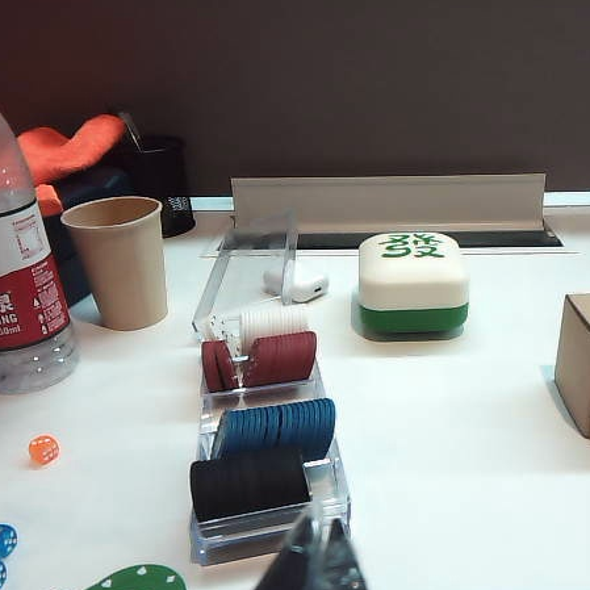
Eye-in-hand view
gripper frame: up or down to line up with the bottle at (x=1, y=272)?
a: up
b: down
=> b
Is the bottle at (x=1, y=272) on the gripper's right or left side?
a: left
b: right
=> a
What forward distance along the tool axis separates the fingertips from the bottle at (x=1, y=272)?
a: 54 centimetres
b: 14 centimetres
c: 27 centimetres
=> c
